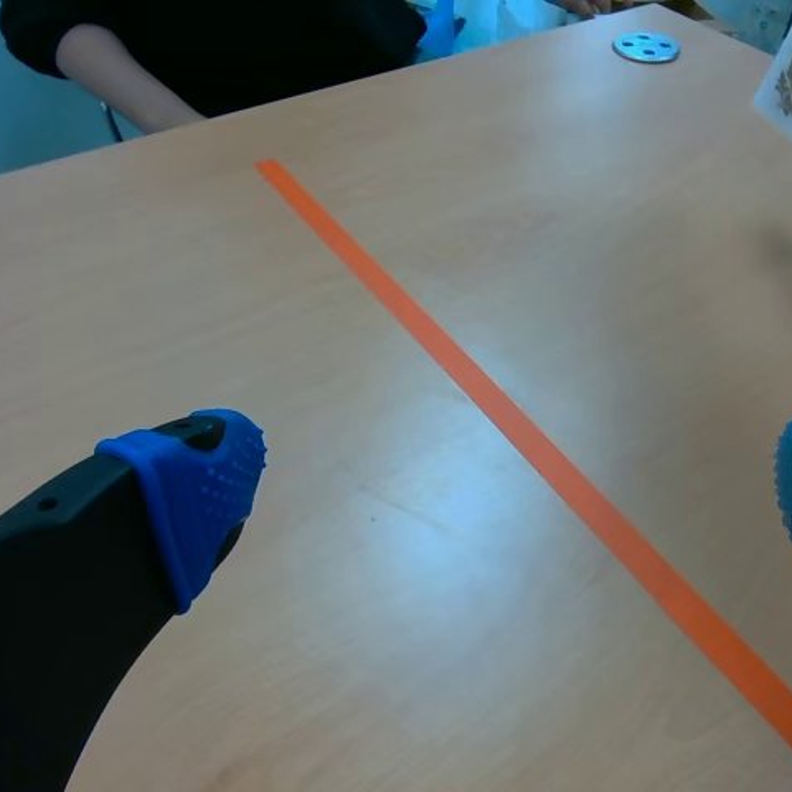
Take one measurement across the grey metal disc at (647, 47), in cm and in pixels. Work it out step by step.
True size ≈ 7.7 cm
Endpoints: (612, 47), (678, 47)
Size in pixels = 678 - 612 = 66 px
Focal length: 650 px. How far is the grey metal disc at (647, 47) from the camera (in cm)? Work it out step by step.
Distance = focal length * true size / size in pixels = 650 * 7.7 / 66 = 75.8 cm
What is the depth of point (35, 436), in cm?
36.1
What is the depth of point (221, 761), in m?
0.27
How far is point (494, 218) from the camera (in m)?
0.51
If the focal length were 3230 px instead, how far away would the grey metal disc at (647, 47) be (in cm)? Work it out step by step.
Distance = focal length * true size / size in pixels = 3230 * 7.7 / 66 = 376.8 cm
